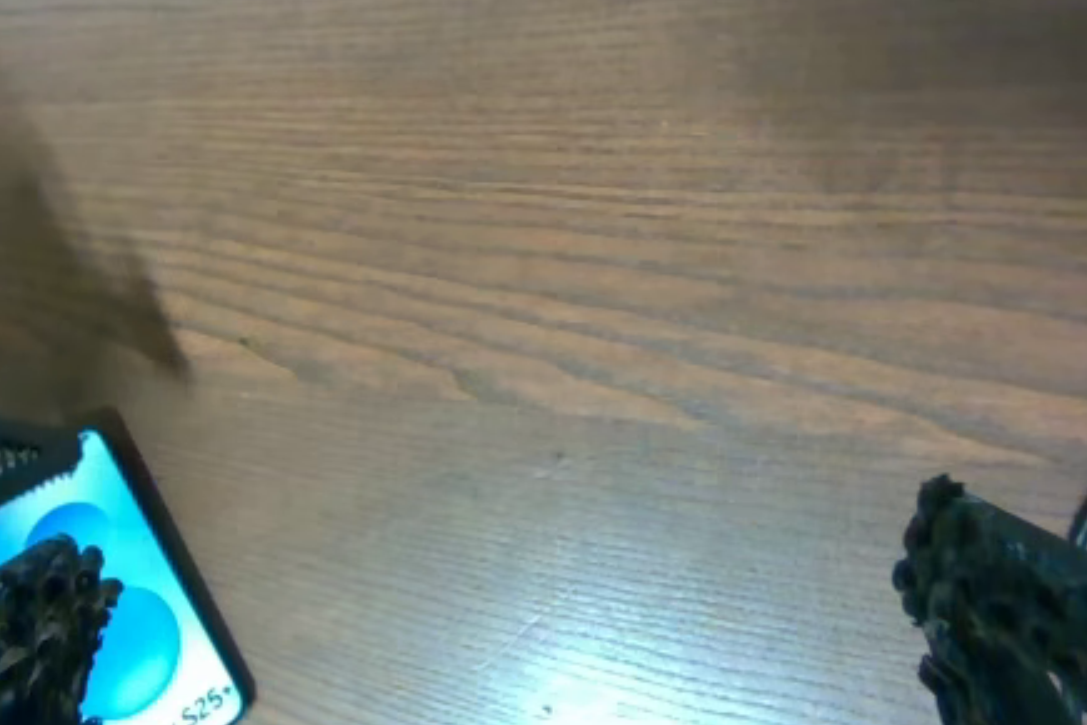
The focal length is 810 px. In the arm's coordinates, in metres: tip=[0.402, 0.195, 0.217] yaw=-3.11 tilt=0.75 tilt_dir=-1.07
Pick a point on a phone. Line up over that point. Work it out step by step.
Phone: at (168, 678)
Where the gripper would land: (707, 509)
Gap right in the picture ≈ -0.235 m
Gap up in the picture ≈ -0.079 m
Picture right, in the arm's axes = (cos(yaw), sin(yaw)) = (cos(-3.11), sin(-3.11)) = (-1.000, -0.032)
Picture up, in the arm's axes = (-sin(yaw), cos(yaw)) = (0.032, -1.000)
Move = gap right × picture right + gap up × picture up = -0.235 × (-1.000, -0.032) + (-0.079) × (0.032, -1.000) = (0.232, 0.087) m
New position = tip + move = (0.402, 0.195) + (0.232, 0.087) = (0.634, 0.282) m
Length of the move = √(0.232² + 0.087²) = 0.248 m
Lined up already (within 0.02 m)? 0.248 ≥ 0.02, so no
